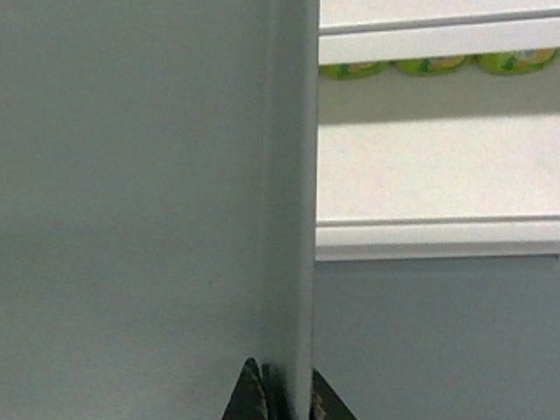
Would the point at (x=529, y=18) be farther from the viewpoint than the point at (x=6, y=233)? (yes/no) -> yes
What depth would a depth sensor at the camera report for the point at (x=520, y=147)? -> 85.9 cm
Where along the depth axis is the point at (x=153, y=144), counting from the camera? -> 12.1 cm
